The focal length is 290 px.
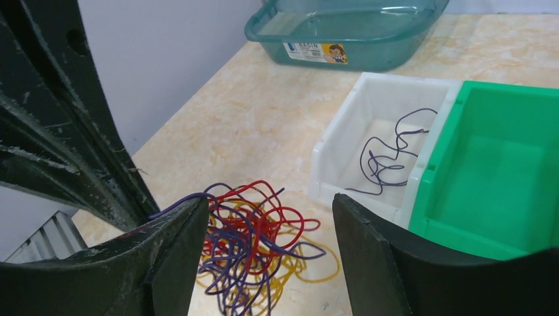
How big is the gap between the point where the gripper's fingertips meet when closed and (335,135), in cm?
21.7

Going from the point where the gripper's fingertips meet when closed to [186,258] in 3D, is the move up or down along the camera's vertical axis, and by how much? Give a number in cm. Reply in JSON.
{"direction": "down", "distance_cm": 1.9}

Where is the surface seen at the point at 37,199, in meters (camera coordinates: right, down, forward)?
(-0.479, 0.079, 0.557)

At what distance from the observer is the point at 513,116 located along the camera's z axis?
0.305 meters

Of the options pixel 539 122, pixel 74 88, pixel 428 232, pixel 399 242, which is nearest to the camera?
pixel 399 242

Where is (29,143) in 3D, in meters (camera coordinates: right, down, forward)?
(-0.100, -0.006, 0.113)

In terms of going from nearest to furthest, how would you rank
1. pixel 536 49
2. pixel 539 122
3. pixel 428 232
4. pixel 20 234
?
1. pixel 428 232
2. pixel 539 122
3. pixel 536 49
4. pixel 20 234

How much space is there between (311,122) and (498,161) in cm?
25.8

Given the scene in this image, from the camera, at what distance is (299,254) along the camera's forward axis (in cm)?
34.8

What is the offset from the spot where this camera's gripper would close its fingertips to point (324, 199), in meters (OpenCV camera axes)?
(0.058, 0.027, 0.193)

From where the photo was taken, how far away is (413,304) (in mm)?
66

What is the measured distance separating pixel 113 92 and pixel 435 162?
610mm

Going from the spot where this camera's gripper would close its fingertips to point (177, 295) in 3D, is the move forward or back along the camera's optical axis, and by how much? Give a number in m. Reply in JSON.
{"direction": "back", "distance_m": 0.045}

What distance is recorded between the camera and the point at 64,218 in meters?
0.568

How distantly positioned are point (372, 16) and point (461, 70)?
251 millimetres

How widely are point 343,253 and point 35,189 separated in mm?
140

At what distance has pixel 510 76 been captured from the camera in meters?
0.389

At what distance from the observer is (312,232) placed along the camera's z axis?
1.177ft

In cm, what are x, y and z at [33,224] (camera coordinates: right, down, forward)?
(-49.6, 12.9, 56.7)

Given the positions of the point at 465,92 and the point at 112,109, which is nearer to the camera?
the point at 465,92

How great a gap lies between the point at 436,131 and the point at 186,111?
52.0 centimetres

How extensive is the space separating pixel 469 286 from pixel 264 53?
684 millimetres

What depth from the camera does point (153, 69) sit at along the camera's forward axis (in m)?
0.638

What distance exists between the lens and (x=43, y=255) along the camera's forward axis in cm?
52.2

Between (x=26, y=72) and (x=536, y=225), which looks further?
(x=536, y=225)

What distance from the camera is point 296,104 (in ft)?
1.705

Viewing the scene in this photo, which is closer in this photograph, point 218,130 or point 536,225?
point 536,225
